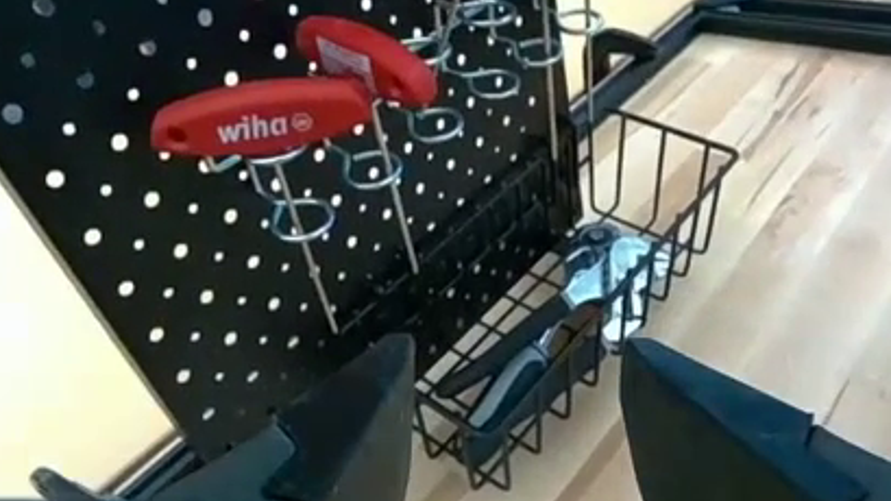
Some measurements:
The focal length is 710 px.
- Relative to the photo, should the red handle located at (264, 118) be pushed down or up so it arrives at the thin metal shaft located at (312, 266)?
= down
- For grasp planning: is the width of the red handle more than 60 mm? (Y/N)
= N
